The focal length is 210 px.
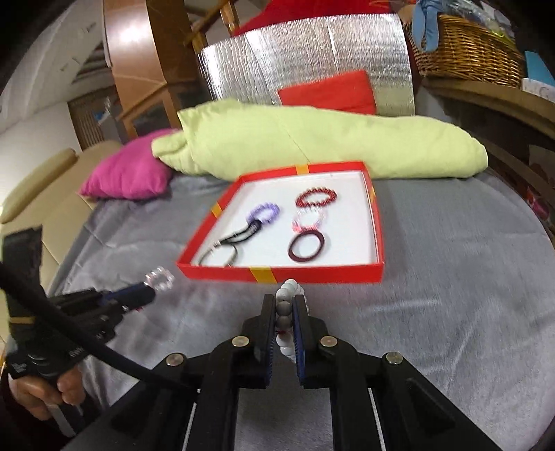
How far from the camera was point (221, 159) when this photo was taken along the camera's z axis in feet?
1.499

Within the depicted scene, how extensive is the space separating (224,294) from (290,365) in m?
0.121

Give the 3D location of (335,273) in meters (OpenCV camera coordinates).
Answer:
(0.055, 0.029, 0.210)

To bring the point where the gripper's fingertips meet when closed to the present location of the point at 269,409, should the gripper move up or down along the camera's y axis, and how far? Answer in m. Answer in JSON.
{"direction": "down", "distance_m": 0.102}

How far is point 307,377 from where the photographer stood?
0.063 m

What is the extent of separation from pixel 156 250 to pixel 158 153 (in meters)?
0.348

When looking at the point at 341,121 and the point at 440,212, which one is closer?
the point at 440,212

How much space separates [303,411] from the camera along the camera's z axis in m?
0.133

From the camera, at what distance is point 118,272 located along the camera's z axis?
34.8 centimetres

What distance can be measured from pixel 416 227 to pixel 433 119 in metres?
0.317

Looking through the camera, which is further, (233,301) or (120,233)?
(120,233)

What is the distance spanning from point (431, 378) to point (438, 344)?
3.4 centimetres

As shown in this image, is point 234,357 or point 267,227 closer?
point 234,357

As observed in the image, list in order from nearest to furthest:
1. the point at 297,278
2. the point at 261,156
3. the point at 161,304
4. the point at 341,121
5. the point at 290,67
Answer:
the point at 297,278 → the point at 161,304 → the point at 341,121 → the point at 261,156 → the point at 290,67

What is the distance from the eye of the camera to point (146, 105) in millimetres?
746

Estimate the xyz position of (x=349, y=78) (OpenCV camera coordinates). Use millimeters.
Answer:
(290, -702, 664)

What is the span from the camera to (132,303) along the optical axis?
163 mm

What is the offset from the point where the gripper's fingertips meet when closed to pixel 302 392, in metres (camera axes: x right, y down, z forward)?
(0.017, 0.087, 0.017)

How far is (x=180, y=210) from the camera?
1.624 feet

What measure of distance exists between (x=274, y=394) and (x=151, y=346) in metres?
0.168

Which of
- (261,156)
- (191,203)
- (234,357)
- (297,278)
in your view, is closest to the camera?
(234,357)

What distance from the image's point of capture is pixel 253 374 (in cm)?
6.5

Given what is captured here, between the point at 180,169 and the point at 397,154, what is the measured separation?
0.545 meters

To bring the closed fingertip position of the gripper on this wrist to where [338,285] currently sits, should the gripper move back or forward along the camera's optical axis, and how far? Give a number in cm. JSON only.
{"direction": "forward", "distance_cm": 9.1}

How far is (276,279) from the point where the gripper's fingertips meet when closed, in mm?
110

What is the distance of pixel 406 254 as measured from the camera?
0.228 m

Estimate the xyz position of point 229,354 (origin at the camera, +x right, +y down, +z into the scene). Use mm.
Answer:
(-19, 40, 69)
